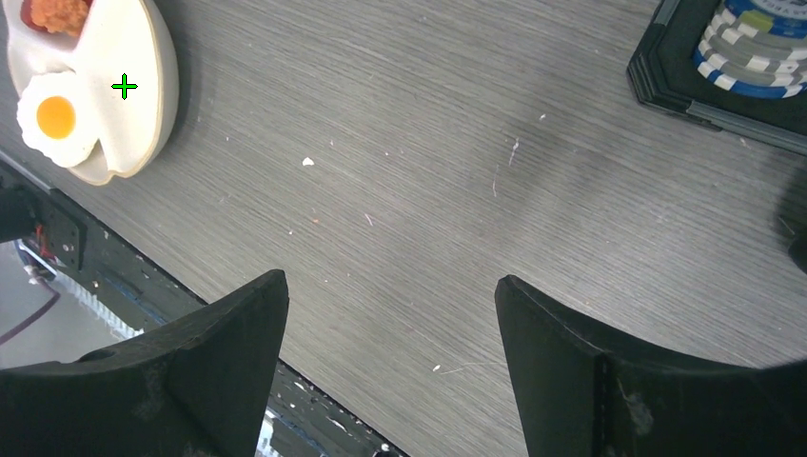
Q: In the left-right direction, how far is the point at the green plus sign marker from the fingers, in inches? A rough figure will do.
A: 9 inches to the left.
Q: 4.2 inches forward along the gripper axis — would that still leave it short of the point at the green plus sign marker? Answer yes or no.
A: Yes.
